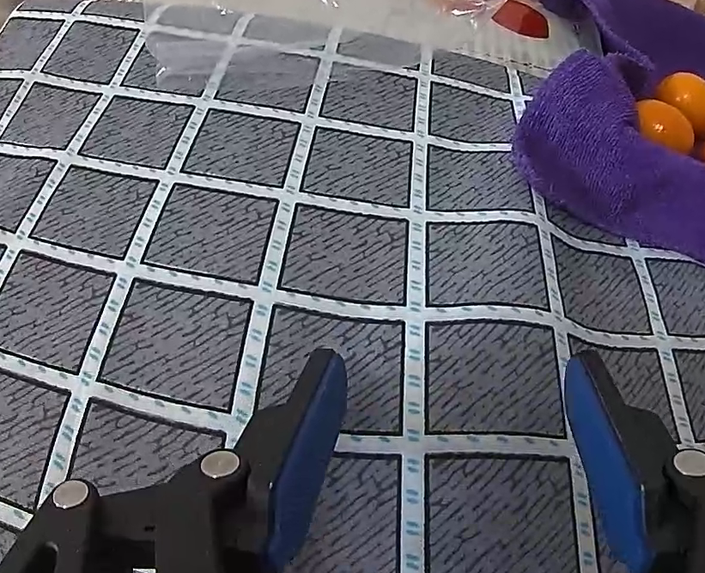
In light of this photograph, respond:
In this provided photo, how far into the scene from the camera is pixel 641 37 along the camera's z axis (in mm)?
266

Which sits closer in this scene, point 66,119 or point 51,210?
point 51,210

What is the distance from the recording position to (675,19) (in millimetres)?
262

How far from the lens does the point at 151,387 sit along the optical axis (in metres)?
0.13

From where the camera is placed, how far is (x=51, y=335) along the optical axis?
0.427 ft

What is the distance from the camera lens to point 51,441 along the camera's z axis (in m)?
0.11

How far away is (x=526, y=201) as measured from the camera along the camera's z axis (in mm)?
171

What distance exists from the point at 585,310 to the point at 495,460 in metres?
0.06

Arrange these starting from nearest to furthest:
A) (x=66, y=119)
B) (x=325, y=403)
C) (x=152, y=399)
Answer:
(x=325, y=403) → (x=152, y=399) → (x=66, y=119)

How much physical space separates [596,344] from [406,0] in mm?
183

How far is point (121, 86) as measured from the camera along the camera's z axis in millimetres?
190

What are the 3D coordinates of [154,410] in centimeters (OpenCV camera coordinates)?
(-5.0, 3.1, 12.4)

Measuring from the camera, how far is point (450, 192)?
6.99 inches

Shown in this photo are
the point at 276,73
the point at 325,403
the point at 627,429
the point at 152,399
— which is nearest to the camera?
the point at 627,429

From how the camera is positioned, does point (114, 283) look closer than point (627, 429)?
No

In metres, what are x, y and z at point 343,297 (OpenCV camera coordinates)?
(-0.003, 0.003, 0.151)

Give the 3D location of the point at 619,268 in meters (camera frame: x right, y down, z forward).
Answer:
(0.092, -0.005, 0.168)

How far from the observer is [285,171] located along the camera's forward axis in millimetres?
177

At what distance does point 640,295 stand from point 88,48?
9.57 inches

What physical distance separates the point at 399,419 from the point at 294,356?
3.2 cm

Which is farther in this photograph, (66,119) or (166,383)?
(66,119)
